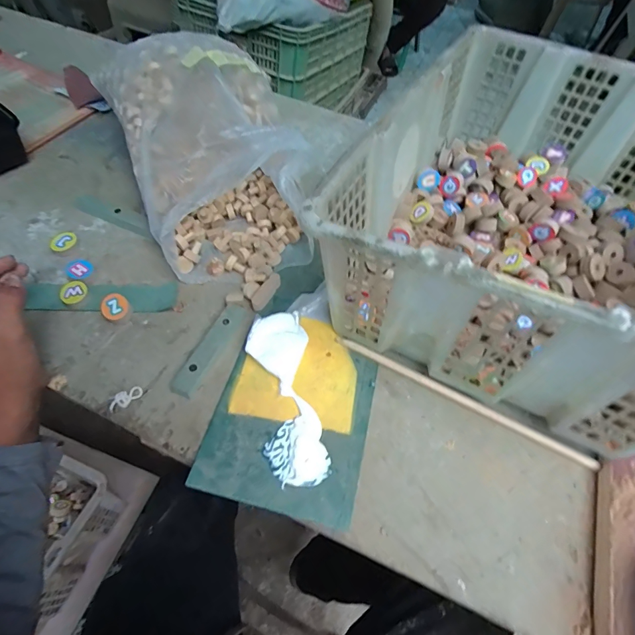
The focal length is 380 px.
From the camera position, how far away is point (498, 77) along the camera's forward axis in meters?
0.536

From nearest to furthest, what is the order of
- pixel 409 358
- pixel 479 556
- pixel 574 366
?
pixel 574 366 → pixel 479 556 → pixel 409 358

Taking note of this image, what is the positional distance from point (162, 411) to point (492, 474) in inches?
12.60

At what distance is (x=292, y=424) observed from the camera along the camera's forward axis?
1.178ft

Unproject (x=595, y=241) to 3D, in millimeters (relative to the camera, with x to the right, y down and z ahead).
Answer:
(341, -93, 460)

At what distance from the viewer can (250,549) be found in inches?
37.70

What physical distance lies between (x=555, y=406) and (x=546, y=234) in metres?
0.239

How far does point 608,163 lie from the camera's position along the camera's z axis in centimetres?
54.4

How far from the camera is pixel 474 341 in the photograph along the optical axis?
311mm

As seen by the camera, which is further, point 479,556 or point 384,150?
point 384,150

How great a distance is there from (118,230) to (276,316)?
10.48 inches

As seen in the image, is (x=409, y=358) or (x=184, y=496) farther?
(x=184, y=496)

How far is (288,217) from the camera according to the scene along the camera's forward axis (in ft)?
1.555

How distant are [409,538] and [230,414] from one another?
192 mm

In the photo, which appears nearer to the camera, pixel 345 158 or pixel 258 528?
pixel 345 158

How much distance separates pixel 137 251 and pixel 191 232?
0.286 ft

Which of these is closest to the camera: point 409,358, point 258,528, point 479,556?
point 479,556

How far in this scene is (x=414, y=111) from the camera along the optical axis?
42.2 cm

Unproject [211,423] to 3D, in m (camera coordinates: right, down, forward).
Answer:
(-0.101, 0.101, 0.359)

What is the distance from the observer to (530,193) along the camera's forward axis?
20.50 inches

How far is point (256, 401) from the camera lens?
0.373m

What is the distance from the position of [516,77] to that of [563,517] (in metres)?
0.553

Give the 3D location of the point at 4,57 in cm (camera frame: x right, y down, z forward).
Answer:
(-61.0, -50.5, 73.0)
